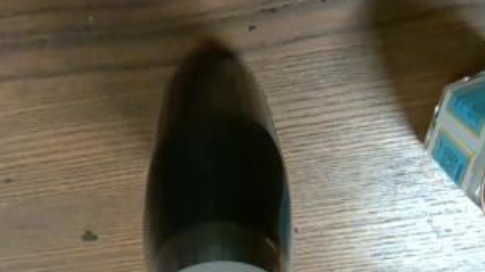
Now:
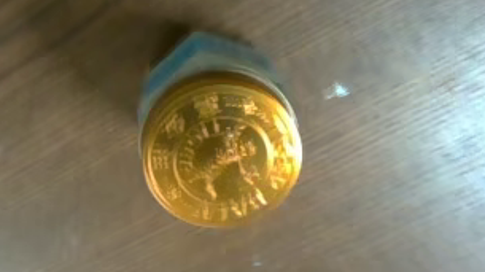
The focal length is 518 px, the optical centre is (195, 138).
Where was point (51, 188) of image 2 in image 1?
[292, 155]
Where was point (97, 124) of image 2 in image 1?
[371, 112]
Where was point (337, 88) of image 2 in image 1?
out of view
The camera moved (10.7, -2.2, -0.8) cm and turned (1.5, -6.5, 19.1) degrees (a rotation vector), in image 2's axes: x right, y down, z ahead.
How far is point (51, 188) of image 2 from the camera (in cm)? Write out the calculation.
Match in image 1: (292, 155)
Lens distortion: small
With the camera's turn undone = (292, 155) rotated by (-1.5, 6.5, -19.1) degrees = (356, 125)
Shift in x = 356 - 51 = 305 px
Pixels from centre = 356 - 195 = 161 px
Depth = (focal length × move right - pixels from centre × move ahead) / shift = (518 × 10.7 - 161 × (-0.8)) / 305 = (5542.6 - (-128.8)) / 305 = 5671.4 / 305 = 18.6 cm
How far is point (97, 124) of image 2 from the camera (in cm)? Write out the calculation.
Match in image 1: (371, 112)
Lens distortion: small
With the camera's turn undone = (371, 112) rotated by (-1.5, 6.5, -19.1) degrees = (421, 56)
Shift in x = 421 - 97 = 324 px
Pixels from centre = 421 - 195 = 226 px
Depth = (focal length × move right - pixels from centre × move ahead) / shift = (518 × 10.7 - 226 × (-0.8)) / 324 = (5542.6 - (-180.8)) / 324 = 5723.4 / 324 = 17.7 cm
